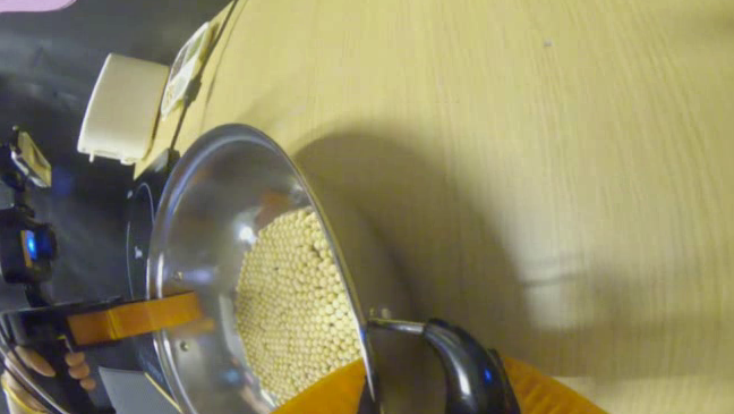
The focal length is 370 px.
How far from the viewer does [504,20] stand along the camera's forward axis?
0.571ft

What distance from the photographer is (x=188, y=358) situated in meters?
0.277

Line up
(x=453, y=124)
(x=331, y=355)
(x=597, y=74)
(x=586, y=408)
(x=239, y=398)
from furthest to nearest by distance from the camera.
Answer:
(x=239, y=398), (x=331, y=355), (x=453, y=124), (x=597, y=74), (x=586, y=408)

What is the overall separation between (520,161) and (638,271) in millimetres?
82

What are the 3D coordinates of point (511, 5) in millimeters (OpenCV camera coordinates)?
(79, -137, 171)

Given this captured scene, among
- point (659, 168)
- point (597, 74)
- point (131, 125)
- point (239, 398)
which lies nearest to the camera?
point (659, 168)

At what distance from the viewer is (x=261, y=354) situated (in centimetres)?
27.8

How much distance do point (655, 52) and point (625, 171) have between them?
72mm

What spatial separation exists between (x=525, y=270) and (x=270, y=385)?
23.8 cm

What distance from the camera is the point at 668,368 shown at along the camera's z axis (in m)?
0.102

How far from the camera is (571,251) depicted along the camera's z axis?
142 mm

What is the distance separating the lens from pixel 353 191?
9.27 inches

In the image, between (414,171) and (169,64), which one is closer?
(414,171)

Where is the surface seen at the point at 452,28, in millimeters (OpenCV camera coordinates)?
(48, -127, 198)

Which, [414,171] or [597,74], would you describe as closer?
[597,74]

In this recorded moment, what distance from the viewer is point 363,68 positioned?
0.246 m

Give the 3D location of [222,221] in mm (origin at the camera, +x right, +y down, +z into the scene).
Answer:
(-119, 13, 282)

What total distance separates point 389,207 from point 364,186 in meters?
0.026

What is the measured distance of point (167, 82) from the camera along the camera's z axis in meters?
0.663

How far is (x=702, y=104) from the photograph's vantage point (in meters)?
0.102

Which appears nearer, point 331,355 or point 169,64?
point 331,355

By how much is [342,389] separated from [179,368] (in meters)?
0.243

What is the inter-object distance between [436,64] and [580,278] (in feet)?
0.524
